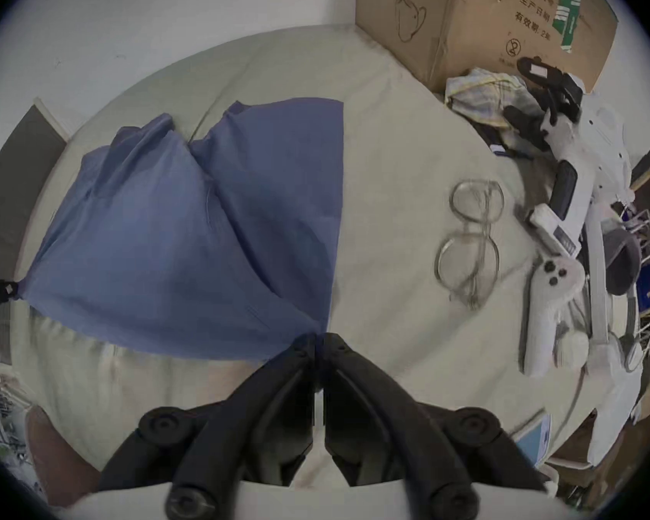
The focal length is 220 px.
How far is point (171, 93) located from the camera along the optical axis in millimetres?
326

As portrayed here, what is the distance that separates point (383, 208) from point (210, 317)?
7.16 inches

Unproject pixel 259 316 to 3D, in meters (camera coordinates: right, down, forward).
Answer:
(-0.051, 0.045, 0.166)

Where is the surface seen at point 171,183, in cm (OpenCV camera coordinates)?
(-18.2, -8.9, 20.6)

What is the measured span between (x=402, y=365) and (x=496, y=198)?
206 millimetres

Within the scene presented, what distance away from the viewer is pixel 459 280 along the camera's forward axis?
0.563ft

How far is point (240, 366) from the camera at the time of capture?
6.05 inches

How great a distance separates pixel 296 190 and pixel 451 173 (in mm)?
174

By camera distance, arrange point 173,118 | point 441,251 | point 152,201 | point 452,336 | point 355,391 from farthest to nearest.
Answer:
point 173,118, point 152,201, point 441,251, point 452,336, point 355,391

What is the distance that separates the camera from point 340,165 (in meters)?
0.213

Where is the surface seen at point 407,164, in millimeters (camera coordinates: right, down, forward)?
(91, -102, 213)

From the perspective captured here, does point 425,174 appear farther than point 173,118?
No

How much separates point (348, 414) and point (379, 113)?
0.315 metres

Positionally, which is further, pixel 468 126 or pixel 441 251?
pixel 468 126

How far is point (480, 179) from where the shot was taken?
8.03 inches

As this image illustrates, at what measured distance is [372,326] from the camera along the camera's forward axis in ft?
0.538

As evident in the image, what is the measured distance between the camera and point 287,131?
0.725 feet

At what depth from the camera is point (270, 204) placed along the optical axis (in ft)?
0.633

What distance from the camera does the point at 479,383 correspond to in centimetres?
14.0

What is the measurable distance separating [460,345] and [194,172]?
315 millimetres

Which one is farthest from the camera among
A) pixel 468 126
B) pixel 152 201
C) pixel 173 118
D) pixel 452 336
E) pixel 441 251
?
pixel 173 118

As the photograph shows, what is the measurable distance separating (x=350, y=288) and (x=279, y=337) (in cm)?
6.7

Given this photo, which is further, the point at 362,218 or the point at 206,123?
the point at 206,123
